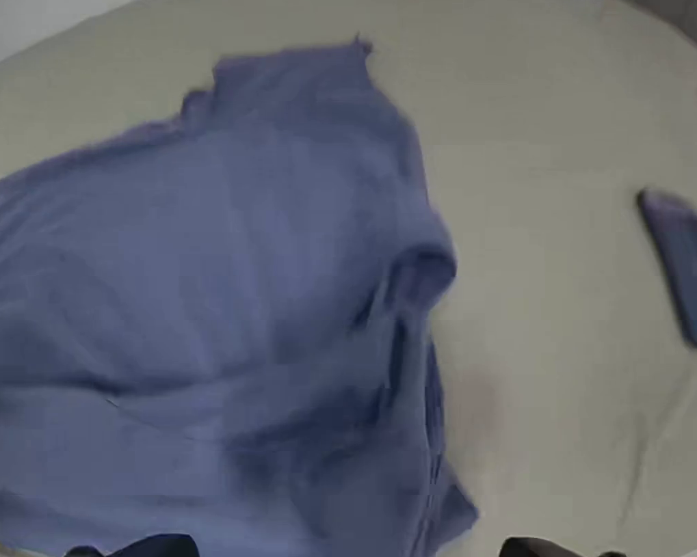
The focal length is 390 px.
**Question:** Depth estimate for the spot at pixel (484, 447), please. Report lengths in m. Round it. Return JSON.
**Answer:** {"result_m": 0.19}

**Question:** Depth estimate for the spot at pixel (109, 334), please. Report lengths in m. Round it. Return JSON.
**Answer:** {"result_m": 0.23}

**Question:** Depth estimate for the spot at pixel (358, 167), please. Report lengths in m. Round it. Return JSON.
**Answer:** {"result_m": 0.30}

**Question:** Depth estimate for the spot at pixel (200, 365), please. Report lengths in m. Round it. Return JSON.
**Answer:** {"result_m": 0.21}

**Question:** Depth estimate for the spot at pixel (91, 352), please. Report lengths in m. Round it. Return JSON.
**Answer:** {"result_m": 0.23}

